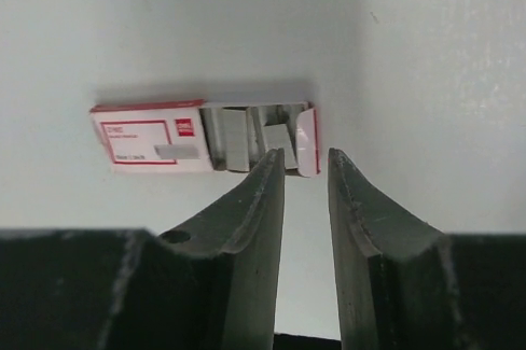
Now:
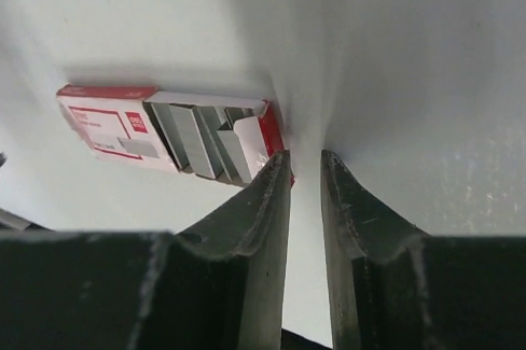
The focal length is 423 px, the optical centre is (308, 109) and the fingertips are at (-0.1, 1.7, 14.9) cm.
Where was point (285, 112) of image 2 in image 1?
[328, 108]
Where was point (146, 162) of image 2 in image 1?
[180, 165]
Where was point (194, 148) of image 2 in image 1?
[236, 145]
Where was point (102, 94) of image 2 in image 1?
[149, 107]
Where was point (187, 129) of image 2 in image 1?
[233, 129]
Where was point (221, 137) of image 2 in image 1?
[265, 132]
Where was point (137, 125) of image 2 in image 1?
[184, 130]
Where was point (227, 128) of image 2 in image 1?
[279, 122]
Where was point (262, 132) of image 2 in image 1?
[314, 123]
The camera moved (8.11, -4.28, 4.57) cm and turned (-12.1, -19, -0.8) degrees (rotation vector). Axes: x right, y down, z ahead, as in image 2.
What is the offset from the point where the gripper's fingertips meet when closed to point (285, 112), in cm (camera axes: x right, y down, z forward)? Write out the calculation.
Same point in image 1: (328, 108)
Lens distortion: small
Corrected for the turn = (328, 108) rotated by (12.1, 19, 0.8) degrees = (480, 14)
Disparity in x = 480 - 285 = 195 px
Pixels from centre = 480 - 308 = 172 px
Depth = (focal length * move right - pixels from centre * move ahead) / disparity = (423 * 8.11 - 172 * 4.57) / 195 = (3430.53 - 786.04) / 195 = 2644.49 / 195 = 13.6 cm
Right of the camera = (x - centre x) * depth / focal length = (285 - 308) * 13.6 / 423 = -0.7 cm
Down from the camera = (y - centre y) * depth / focal length = (112 - 109) * 13.6 / 423 = 0.1 cm
Offset = (right, down, depth) - fingertips = (-0.7, 0.1, 13.6) - (-0.1, 1.7, 14.9) = (-0.6, -1.6, -1.3) cm
Would the fingertips close on that exact spot? no
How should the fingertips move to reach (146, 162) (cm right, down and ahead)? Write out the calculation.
Same point in image 1: (180, 165)
Lens distortion: small
Corrected for the turn = (180, 165) rotated by (12.1, 19, 0.8) degrees = (325, 73)
Disparity in x = 325 - 146 = 179 px
Pixels from centre = 325 - 308 = 17 px
Depth = (focal length * move right - pixels from centre * move ahead) / disparity = (423 * 8.11 - 17 * 4.57) / 179 = (3430.53 - 77.69) / 179 = 3352.84 / 179 = 18.7 cm
Right of the camera = (x - centre x) * depth / focal length = (146 - 308) * 18.7 / 423 = -7.2 cm
Down from the camera = (y - centre y) * depth / focal length = (162 - 109) * 18.7 / 423 = 2.3 cm
Offset = (right, down, depth) - fingertips = (-7.2, 2.3, 18.7) - (-0.1, 1.7, 14.9) = (-7.1, 0.6, 3.8) cm
Would the fingertips close on that exact spot? no
